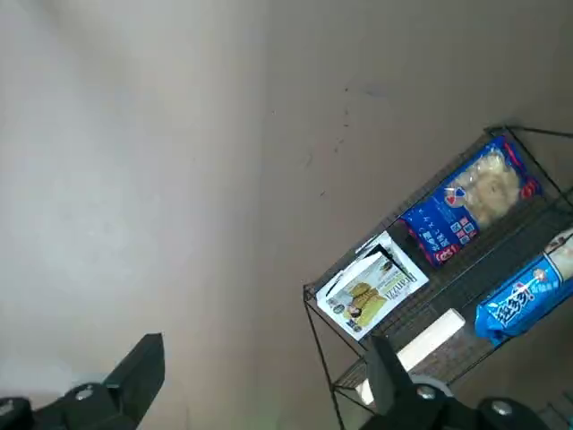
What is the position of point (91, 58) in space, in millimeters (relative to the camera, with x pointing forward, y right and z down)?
(564, -322, -259)

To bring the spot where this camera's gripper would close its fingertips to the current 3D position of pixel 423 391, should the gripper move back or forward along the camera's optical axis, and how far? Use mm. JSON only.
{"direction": "back", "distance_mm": 60}

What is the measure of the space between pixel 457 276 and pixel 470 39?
0.38 meters

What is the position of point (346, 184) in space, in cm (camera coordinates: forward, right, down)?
(57.8, 9.7, -5.3)

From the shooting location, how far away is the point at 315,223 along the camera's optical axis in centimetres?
59.2

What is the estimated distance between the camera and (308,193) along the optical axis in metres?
0.58

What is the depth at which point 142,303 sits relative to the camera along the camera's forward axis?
0.64 metres

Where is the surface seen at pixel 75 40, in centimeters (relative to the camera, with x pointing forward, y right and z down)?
(56.1, -34.6, -28.7)

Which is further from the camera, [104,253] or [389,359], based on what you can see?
[104,253]

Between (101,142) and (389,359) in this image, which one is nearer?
(389,359)

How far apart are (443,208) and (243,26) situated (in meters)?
0.42

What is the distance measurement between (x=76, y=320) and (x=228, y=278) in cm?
30.7

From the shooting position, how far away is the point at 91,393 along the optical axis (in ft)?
0.31

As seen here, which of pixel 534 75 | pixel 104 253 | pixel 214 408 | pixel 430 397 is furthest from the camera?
pixel 214 408

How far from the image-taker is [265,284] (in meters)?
0.62

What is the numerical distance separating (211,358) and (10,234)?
43.2cm

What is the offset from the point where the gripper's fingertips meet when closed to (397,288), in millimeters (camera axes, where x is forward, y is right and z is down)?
(392, 183, 58)

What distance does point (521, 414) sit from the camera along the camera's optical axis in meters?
0.09

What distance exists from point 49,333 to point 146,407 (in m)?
0.69

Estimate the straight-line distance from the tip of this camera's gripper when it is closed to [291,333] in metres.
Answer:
0.50

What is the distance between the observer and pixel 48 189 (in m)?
0.61

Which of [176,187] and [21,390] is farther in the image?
[21,390]

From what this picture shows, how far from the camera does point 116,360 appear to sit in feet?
2.16

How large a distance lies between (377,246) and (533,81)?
0.35 metres

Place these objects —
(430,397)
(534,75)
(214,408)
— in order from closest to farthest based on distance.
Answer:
(430,397) < (534,75) < (214,408)

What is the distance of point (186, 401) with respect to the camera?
66.6 centimetres

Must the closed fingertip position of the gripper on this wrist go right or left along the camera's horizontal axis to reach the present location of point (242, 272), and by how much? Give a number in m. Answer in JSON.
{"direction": "left", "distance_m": 0.072}
